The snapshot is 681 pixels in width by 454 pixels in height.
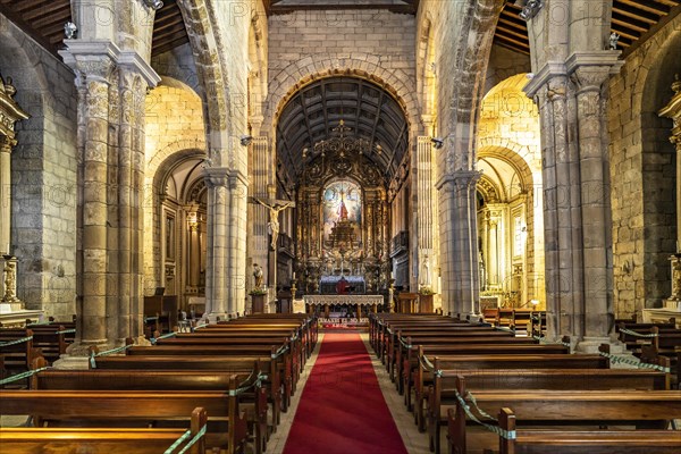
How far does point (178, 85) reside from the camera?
55.5ft

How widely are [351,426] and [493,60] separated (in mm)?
13338

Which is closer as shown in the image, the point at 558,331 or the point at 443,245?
the point at 558,331

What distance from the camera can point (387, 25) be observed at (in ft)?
68.6

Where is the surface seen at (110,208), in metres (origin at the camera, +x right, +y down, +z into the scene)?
(-2.63, -0.21, 7.18)

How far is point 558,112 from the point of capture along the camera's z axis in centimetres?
783

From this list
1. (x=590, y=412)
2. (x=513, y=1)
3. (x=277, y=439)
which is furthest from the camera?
(x=513, y=1)

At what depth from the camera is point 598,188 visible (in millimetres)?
7566

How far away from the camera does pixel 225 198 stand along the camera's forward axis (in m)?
14.1

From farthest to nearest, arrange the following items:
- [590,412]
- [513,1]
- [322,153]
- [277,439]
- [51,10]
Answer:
[322,153]
[513,1]
[51,10]
[277,439]
[590,412]

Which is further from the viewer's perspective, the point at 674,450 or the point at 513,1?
the point at 513,1

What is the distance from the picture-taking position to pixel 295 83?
2041 cm

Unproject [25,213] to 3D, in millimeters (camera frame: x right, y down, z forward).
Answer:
(-6221, -258, 12383)

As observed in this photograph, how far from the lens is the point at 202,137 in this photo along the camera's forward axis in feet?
61.5

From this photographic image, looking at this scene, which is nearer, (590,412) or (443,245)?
(590,412)

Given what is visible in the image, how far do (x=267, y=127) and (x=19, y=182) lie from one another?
897cm

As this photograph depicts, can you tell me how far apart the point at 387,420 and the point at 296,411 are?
3.58 feet

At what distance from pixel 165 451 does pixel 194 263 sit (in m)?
22.5

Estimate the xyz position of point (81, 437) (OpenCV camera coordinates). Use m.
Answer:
(-1.15, 0.93, 2.77)

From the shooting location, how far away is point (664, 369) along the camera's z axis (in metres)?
4.98

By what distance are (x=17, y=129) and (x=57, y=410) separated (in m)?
10.4

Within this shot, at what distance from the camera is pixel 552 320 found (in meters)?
7.92

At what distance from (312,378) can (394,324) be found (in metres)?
2.13
